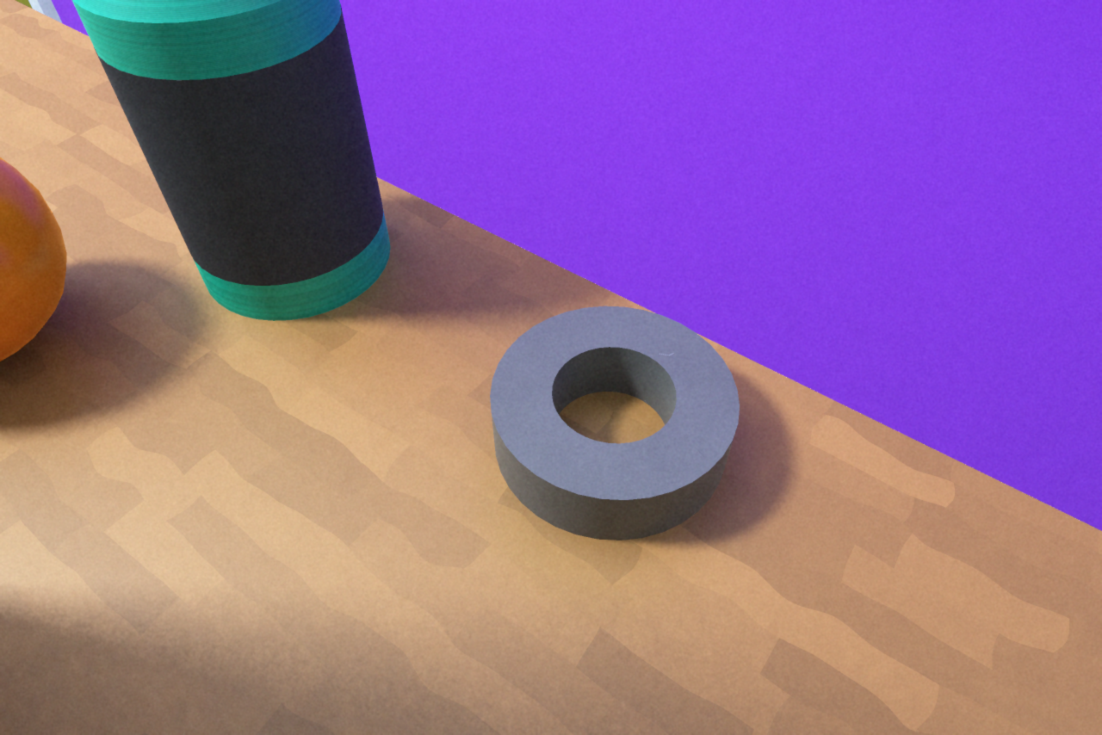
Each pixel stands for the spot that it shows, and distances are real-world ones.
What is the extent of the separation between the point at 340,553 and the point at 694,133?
0.415 m

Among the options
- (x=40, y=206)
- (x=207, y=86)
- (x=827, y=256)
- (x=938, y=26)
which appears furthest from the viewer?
(x=827, y=256)

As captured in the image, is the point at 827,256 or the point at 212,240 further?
the point at 827,256

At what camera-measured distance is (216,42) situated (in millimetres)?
174

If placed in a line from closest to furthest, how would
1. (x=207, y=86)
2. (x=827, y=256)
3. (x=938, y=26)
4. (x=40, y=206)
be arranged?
1. (x=207, y=86)
2. (x=40, y=206)
3. (x=938, y=26)
4. (x=827, y=256)

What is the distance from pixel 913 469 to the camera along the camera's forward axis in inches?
7.96

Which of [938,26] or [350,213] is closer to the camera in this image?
[350,213]

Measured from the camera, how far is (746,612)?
176 mm

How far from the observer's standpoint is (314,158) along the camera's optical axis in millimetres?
206

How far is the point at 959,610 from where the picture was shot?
0.579 ft

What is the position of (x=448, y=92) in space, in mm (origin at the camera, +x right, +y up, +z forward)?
(-86, 232, 640)

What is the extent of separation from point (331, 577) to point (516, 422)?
0.190 ft

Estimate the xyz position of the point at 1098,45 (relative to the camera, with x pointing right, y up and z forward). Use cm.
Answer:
(25.3, 14.9, 35.1)

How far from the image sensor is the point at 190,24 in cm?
17.0

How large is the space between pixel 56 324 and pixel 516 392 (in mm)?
154

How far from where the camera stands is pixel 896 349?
1.721 ft

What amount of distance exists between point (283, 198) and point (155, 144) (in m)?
0.033

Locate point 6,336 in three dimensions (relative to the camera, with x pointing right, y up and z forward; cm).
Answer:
(-14.9, 0.8, 20.8)

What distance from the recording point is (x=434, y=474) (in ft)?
0.662

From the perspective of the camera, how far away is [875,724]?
16.0cm

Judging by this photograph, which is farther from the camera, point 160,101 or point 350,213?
point 350,213

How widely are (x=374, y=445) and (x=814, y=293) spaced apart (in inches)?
16.19

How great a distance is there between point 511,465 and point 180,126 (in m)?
0.118
